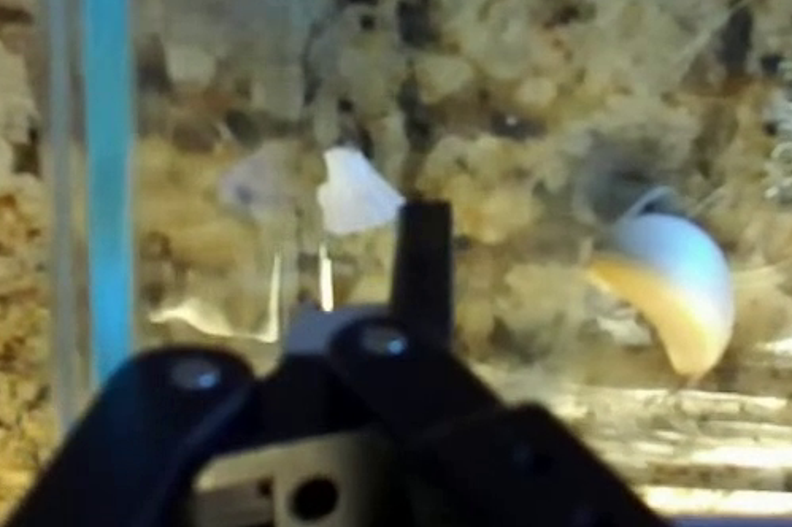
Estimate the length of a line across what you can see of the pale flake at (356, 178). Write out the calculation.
Real span: about 1.4 cm
Edges: (349, 146), (368, 233)
Span in pixels = sqrt((368 - 349)^2 + (233 - 146)^2) = 89 px
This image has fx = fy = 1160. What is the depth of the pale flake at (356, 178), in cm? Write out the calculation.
Depth = focal length * real span / span in pixels = 1160 * 1.4 / 89 = 18.2 cm
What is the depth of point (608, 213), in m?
0.179
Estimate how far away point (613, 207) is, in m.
0.179
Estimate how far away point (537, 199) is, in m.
0.178
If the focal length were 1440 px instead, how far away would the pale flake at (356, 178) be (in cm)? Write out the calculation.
Depth = focal length * real span / span in pixels = 1440 * 1.4 / 89 = 22.7 cm
